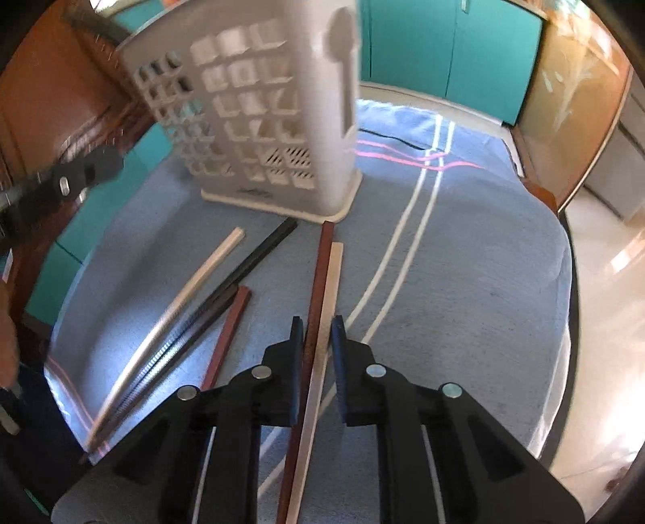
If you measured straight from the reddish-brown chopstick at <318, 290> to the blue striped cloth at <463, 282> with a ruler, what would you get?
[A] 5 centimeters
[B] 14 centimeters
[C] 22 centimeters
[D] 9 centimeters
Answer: D
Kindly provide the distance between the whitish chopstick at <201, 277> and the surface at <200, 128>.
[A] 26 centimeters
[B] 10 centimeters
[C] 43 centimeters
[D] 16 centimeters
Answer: B
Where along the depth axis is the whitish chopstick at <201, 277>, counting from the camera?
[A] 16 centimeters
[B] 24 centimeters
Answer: A
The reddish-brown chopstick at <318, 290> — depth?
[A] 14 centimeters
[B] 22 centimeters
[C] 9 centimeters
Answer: A
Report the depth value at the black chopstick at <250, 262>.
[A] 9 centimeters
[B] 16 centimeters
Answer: B
